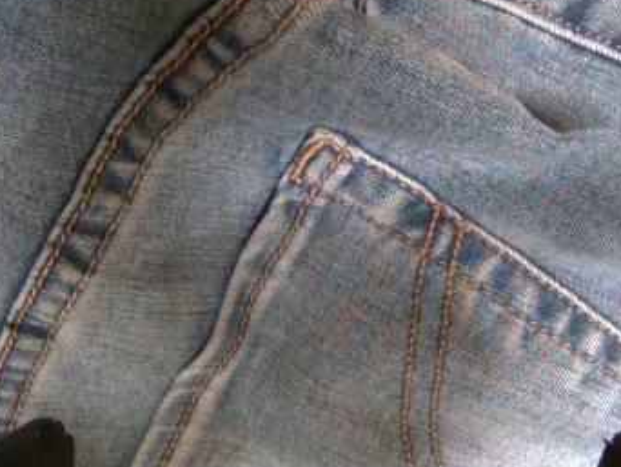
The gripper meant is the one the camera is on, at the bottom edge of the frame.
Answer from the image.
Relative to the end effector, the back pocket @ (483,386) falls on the right.
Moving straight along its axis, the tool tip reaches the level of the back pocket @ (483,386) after four centimetres.
